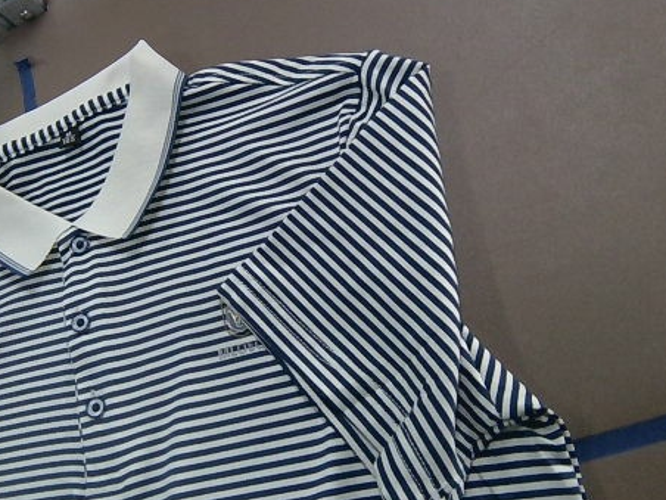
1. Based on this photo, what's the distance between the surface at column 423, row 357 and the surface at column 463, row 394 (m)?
0.025 meters.
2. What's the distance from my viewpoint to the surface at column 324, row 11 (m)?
0.411 meters.
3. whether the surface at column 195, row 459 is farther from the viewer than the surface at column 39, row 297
No.
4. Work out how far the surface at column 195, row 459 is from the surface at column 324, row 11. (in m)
0.268 meters.
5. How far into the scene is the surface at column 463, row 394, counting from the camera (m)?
0.318 meters.
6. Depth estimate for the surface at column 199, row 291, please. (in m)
0.379 meters.
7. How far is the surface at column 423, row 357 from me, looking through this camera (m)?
0.318 meters.
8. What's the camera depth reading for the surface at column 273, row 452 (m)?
0.339 meters.
